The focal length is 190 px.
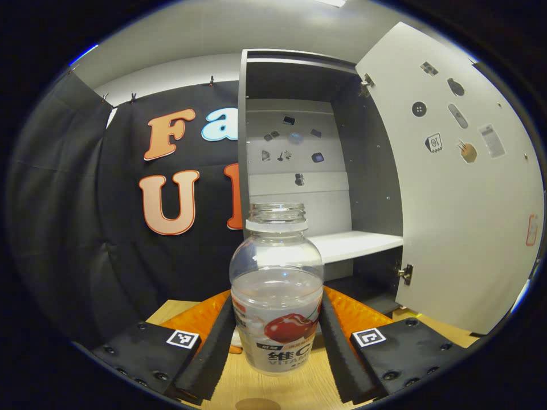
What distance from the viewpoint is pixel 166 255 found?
713 mm

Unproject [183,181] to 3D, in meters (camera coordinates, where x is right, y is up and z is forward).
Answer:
(-0.400, 0.118, 0.738)

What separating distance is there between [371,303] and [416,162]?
40.9 centimetres

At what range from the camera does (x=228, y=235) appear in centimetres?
73.3

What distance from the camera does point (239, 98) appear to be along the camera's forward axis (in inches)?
11.80

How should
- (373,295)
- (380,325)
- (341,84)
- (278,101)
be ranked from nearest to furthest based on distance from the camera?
(380,325) → (373,295) → (341,84) → (278,101)

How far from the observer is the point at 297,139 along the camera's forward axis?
0.632 metres

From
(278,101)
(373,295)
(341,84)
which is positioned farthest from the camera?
(278,101)

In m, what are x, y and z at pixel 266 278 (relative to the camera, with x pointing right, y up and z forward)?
(-0.004, -0.048, 0.097)

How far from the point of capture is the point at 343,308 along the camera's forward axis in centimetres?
9.6

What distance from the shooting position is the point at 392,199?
1.301 feet

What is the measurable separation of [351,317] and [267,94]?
2.518 ft

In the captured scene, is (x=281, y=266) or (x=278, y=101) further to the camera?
(x=278, y=101)

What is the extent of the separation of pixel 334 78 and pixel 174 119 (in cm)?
81.5

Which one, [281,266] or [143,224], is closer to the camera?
[281,266]

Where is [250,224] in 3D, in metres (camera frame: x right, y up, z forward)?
(-0.014, -0.013, 0.112)

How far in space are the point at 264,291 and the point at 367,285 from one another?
543 millimetres

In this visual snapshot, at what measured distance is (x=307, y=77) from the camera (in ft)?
1.535

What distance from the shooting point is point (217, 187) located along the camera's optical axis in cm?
74.7

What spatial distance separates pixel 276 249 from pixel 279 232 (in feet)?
0.038

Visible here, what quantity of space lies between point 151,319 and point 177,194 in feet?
2.078

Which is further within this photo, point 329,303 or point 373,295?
point 373,295

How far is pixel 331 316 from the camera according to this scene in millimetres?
90
